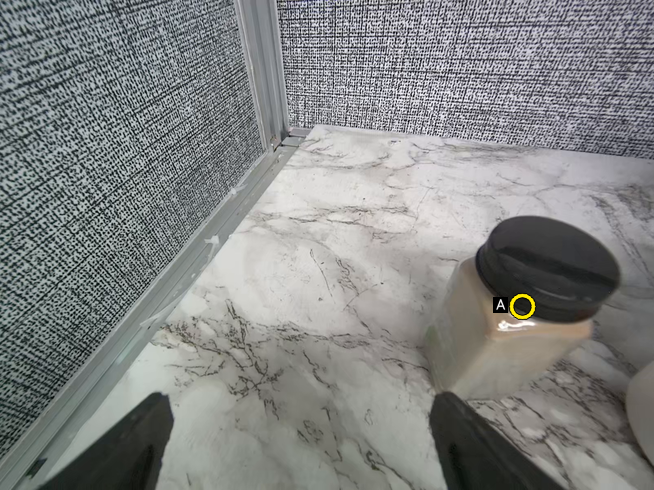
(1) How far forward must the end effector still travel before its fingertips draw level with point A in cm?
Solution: 2.1 cm
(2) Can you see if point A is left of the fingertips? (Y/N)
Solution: N
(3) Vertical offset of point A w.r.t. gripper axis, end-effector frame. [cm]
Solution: 2.4 cm up
